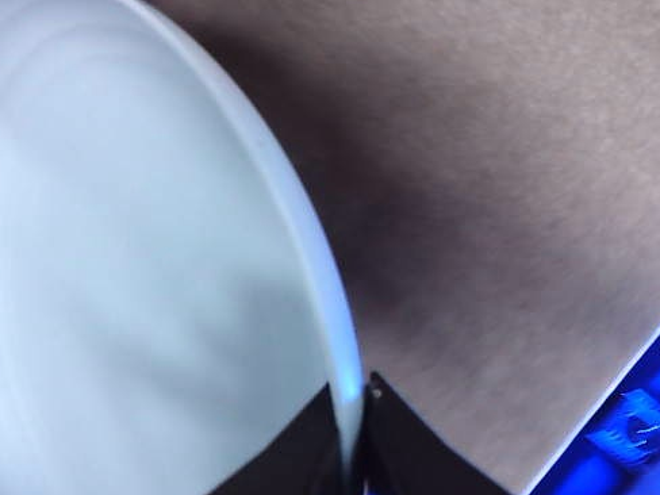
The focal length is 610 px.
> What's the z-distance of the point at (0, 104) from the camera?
19.5 cm
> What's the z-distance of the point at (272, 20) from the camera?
26.7 cm
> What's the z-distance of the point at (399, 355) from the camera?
23.3 cm
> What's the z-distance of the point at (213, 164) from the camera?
15.3 cm
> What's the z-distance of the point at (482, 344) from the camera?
22.5 cm
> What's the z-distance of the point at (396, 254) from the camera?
23.8 cm
